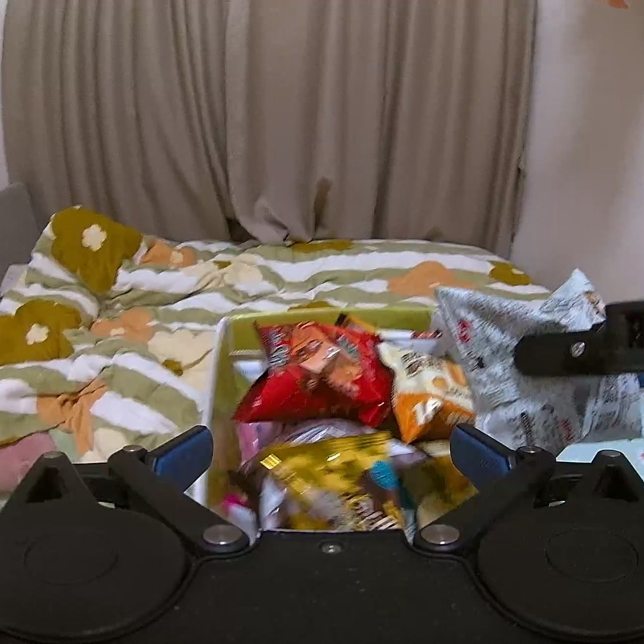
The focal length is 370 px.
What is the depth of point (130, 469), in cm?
8.2
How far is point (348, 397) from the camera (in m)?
0.26
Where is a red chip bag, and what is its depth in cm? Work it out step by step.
Position in the image: (325, 370)
Edge pixels: (312, 417), (315, 322)
Apparent span = √((315 − 312)² + (417 − 322)²) = 95 px
Real span ≈ 7.4 cm
Depth = focal length × real span / apparent span = 370 × 7.4 / 95 = 28.8 cm
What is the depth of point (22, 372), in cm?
54.6
